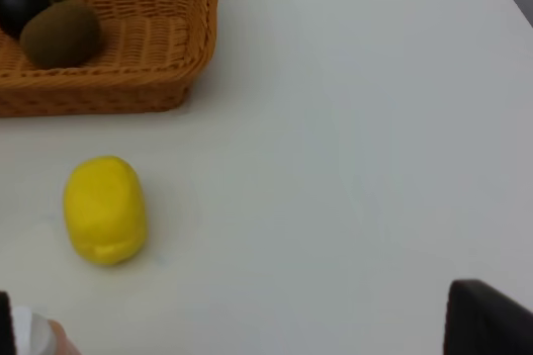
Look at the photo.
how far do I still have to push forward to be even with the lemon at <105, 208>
To be level with the lemon at <105, 208>, the gripper must still advance 26.8 cm.
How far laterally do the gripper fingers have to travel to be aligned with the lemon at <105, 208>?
Measured left/right from the fingertips, the lemon at <105, 208> sits 6.5 cm to the left.
